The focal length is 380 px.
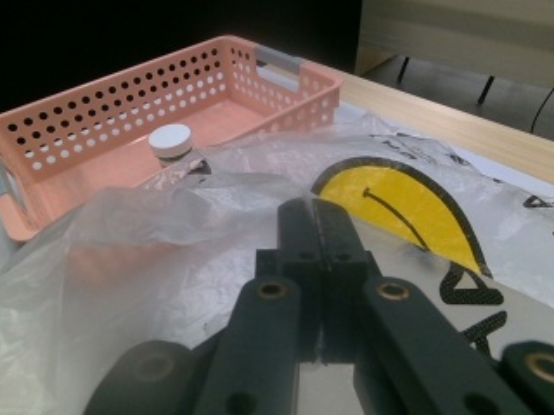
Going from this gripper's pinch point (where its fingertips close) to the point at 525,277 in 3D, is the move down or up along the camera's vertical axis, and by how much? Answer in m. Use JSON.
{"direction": "down", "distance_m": 0.041}

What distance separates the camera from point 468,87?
178.9 centimetres

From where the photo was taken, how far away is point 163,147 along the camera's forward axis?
34.0cm

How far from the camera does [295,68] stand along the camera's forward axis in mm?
387

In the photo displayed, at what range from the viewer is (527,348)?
56 mm

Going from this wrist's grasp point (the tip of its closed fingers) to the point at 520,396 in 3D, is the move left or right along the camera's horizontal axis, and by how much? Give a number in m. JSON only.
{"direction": "right", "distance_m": 0.025}

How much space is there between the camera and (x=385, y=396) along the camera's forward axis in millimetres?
62

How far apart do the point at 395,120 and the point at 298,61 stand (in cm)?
15.1

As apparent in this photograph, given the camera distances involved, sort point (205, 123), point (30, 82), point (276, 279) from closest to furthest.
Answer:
point (276, 279)
point (205, 123)
point (30, 82)

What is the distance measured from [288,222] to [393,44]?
166.3 cm

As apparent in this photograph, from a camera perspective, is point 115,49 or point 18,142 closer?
point 18,142

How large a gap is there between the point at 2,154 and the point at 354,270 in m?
0.375

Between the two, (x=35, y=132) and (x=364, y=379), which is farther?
(x=35, y=132)

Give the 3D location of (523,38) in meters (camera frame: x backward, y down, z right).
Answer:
(-1.218, -0.549, 0.802)

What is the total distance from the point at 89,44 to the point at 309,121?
62.6cm

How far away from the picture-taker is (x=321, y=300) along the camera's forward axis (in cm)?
8.1

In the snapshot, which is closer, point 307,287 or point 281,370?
point 281,370

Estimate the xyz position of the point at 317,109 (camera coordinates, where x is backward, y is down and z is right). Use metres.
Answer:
(-0.343, -0.089, 0.037)

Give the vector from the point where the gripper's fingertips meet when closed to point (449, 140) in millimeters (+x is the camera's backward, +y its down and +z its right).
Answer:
(-307, -81, 184)

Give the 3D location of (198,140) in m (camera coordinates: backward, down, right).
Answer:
(-0.447, -0.079, -0.094)

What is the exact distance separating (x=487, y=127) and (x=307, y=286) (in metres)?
0.436

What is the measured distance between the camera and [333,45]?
4.132 ft

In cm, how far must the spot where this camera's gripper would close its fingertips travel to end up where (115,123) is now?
38.6

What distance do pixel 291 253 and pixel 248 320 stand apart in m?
0.024

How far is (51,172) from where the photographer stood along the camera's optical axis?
0.402 meters

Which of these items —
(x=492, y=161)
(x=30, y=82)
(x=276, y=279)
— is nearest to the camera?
(x=276, y=279)

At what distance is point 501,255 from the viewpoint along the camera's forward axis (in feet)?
0.878
